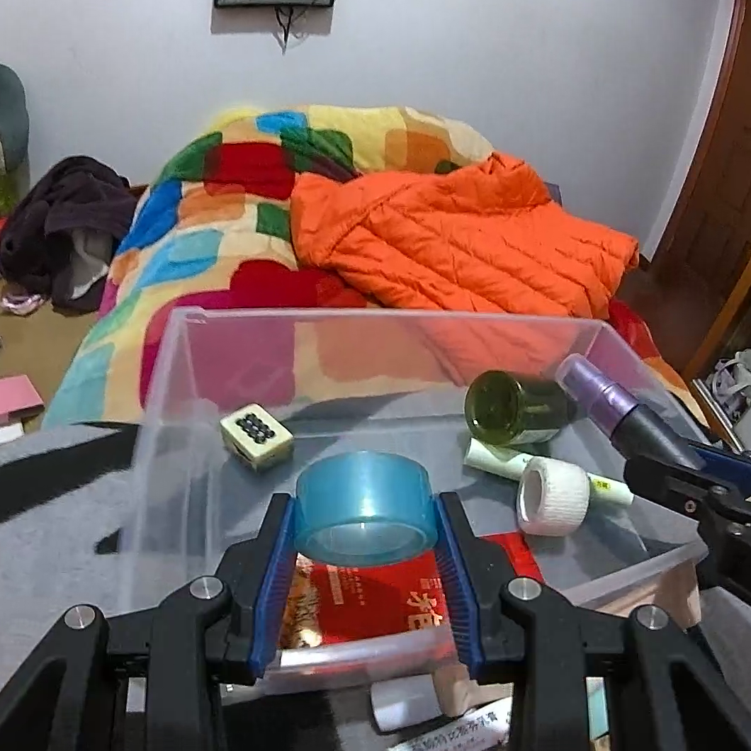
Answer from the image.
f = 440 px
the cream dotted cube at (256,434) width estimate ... 38 millimetres.
